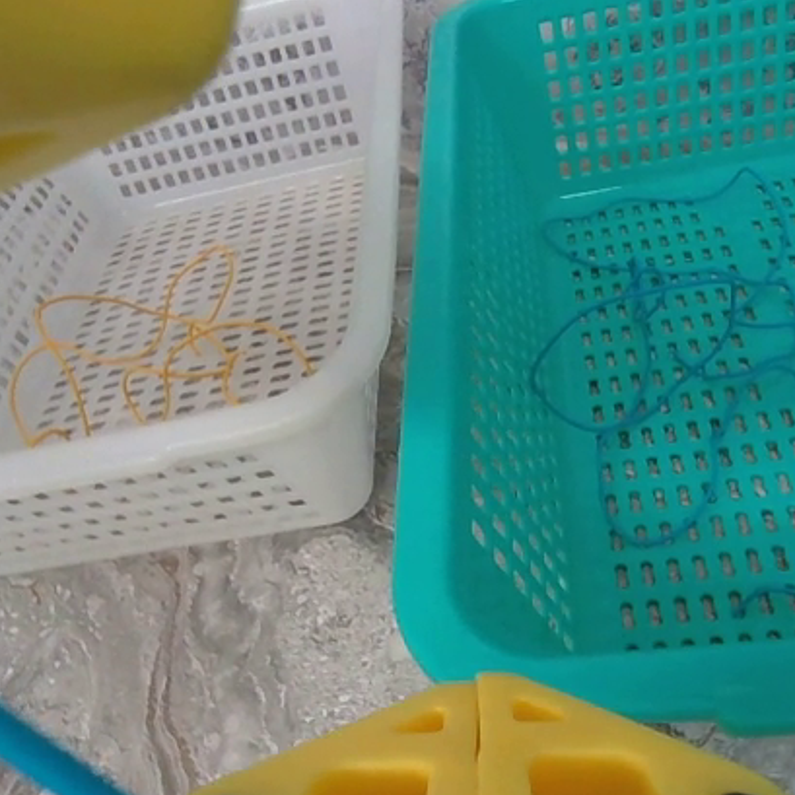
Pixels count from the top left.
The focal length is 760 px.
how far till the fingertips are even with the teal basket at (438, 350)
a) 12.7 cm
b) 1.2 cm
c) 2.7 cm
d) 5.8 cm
a) 12.7 cm
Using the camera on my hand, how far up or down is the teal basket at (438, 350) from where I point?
Up 0.3 cm
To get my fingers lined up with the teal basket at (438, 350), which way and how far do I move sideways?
Left 0.9 cm
